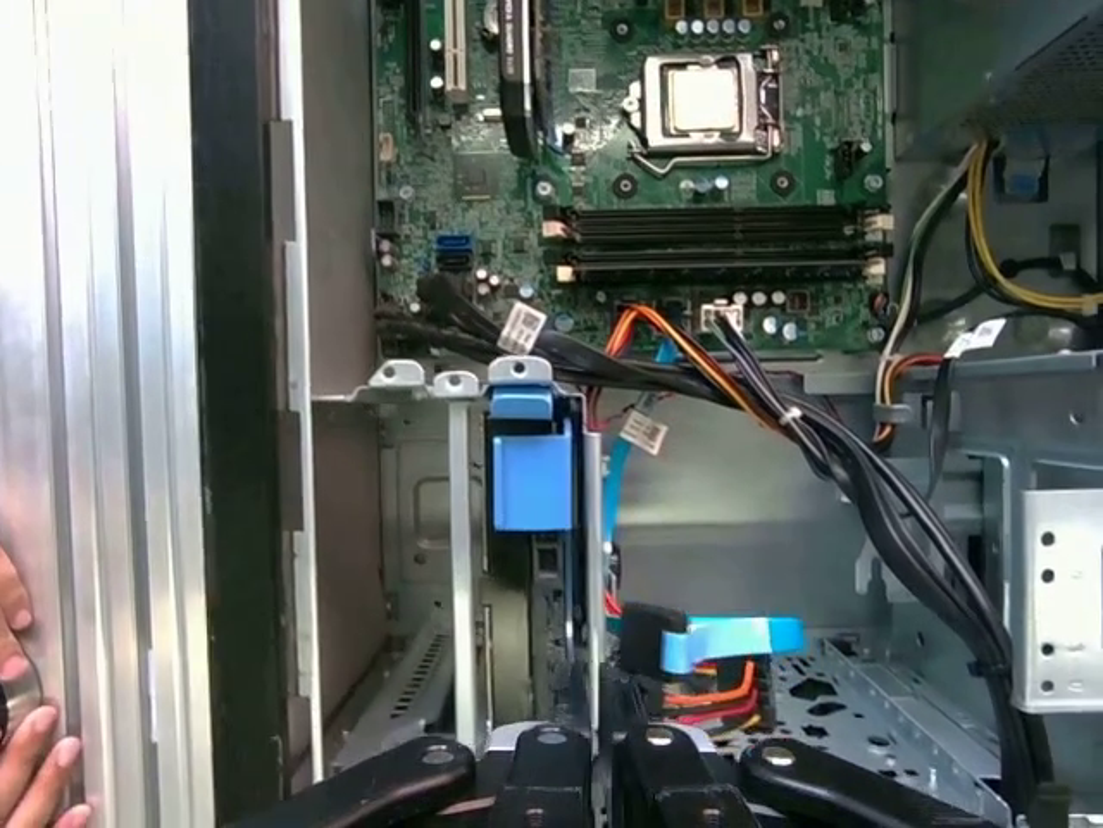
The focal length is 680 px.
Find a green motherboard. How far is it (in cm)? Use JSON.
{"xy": [454, 181], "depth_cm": 32.7}
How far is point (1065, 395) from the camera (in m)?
0.211
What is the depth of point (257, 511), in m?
0.173
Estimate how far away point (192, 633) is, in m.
0.352
